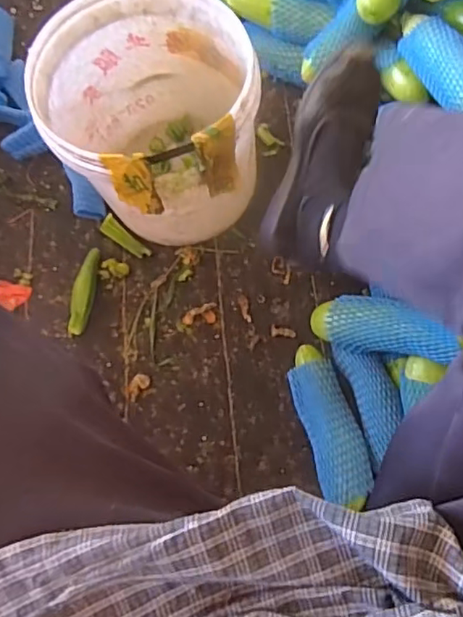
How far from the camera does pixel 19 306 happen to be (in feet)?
2.765

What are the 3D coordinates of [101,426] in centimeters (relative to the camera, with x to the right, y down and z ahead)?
(-8.6, 7.8, 41.3)

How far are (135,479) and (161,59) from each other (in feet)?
1.952

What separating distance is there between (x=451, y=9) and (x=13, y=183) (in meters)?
0.684

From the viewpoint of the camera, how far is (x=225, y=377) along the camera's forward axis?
0.791 meters

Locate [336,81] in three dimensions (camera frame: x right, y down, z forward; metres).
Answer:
(0.109, -0.235, 0.576)

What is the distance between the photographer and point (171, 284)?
2.728 feet

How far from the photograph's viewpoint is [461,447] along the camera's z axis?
32.2cm

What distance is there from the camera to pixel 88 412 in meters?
0.413

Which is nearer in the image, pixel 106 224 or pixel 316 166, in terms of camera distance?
pixel 316 166

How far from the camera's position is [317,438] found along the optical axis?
0.714 m

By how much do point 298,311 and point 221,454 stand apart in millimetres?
212

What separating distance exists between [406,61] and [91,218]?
1.617 ft

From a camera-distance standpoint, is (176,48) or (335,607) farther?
(176,48)

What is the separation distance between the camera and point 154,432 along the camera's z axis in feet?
2.543

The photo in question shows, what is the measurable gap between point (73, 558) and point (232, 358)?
462 millimetres

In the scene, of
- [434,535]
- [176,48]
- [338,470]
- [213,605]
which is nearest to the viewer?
[434,535]

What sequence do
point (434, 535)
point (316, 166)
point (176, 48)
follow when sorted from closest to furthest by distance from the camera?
1. point (434, 535)
2. point (316, 166)
3. point (176, 48)

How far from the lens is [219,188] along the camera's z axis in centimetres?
69.0

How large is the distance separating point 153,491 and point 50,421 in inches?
3.23

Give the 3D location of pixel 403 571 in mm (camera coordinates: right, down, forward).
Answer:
(94, 141, 319)

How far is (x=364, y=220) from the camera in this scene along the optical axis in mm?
500

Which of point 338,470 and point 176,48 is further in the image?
point 176,48
